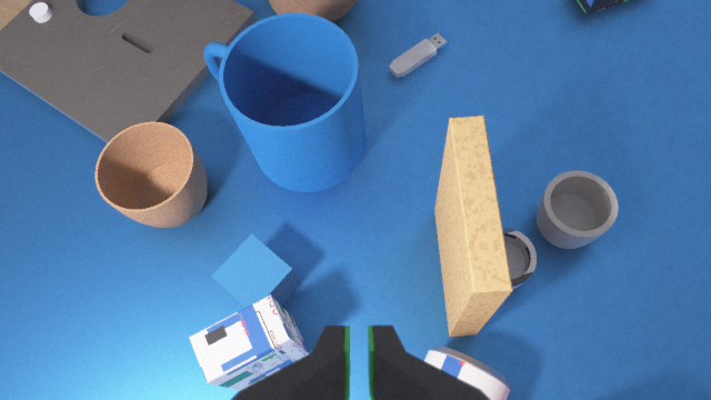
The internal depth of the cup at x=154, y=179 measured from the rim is 5.0 centimeters.
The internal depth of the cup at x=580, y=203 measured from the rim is 2.7 centimeters.
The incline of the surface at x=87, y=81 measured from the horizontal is 0 deg.
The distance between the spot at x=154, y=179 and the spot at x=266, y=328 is 18.4 centimeters.
